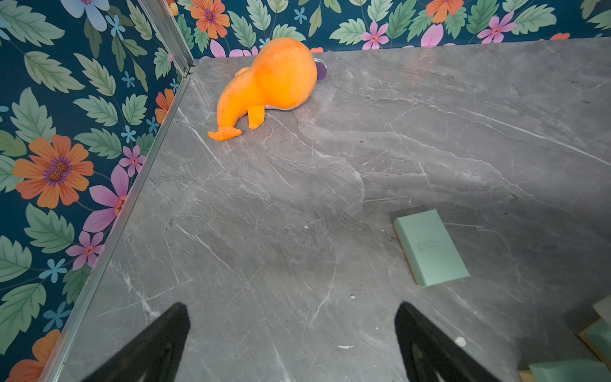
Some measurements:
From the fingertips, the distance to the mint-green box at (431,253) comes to 24.0 centimetres.
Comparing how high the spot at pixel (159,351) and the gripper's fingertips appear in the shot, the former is lower.
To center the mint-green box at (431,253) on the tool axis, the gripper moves 16.9 centimetres to the right and 9.6 centimetres down.
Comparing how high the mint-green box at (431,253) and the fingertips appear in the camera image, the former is higher.
